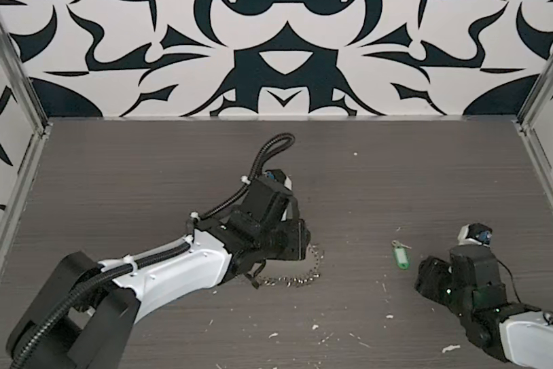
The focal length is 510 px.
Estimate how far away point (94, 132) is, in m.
1.267
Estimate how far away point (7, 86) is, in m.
1.157
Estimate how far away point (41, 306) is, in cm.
49.6
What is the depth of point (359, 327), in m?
0.912
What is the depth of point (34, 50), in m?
1.135
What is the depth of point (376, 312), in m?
0.930
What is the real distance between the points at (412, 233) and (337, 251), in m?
0.168
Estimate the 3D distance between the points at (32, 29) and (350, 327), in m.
0.879
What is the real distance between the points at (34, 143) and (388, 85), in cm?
87.0
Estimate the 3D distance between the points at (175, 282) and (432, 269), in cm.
46.4
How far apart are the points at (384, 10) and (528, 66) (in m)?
0.381
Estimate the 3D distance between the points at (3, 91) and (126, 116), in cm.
28.0
